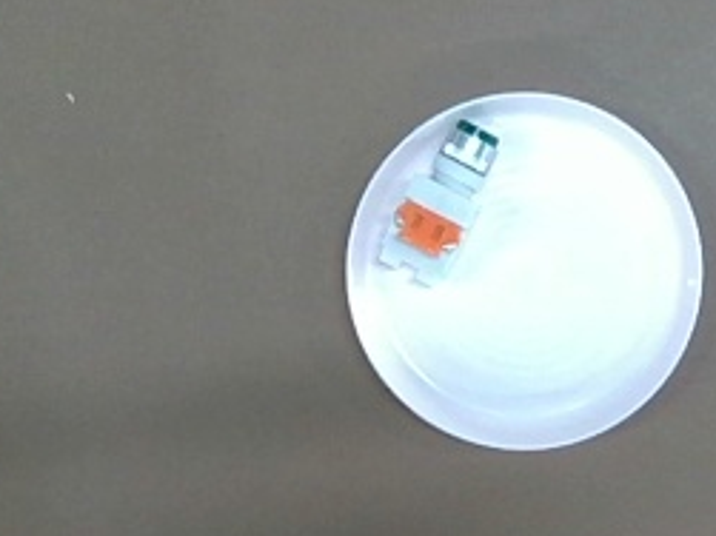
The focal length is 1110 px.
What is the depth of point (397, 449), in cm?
60.3
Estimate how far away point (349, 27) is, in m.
0.57
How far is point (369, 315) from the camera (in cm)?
58.2
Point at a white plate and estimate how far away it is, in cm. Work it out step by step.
Pixel: (557, 323)
Edges: (346, 272), (700, 272)
Size in the image = 700 - 346 = 354 px
True size ≈ 18.4 cm
Distance from the camera = focal length · true size / size in the image = 1110 · 18.4 / 354 = 57.7 cm
